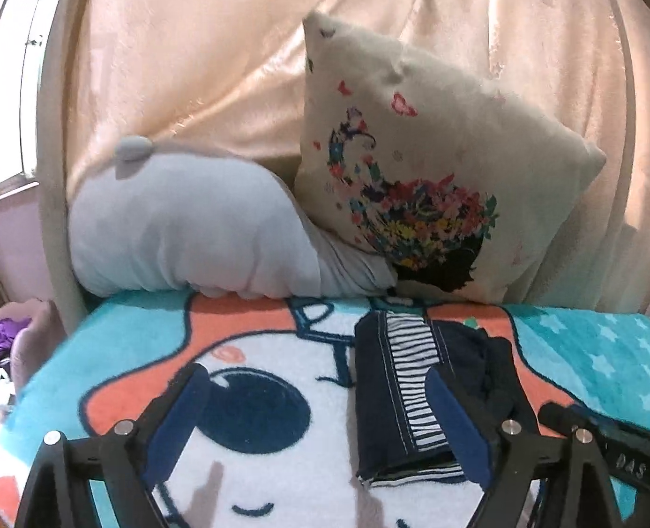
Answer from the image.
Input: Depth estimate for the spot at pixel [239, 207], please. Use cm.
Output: 27.6 cm
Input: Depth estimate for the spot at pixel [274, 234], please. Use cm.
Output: 29.3 cm
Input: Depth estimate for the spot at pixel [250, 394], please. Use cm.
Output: 22.7 cm
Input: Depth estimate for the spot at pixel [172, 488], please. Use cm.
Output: 13.4 cm
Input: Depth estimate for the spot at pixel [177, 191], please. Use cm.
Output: 26.2 cm
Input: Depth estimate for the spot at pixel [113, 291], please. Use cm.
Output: 32.4 cm
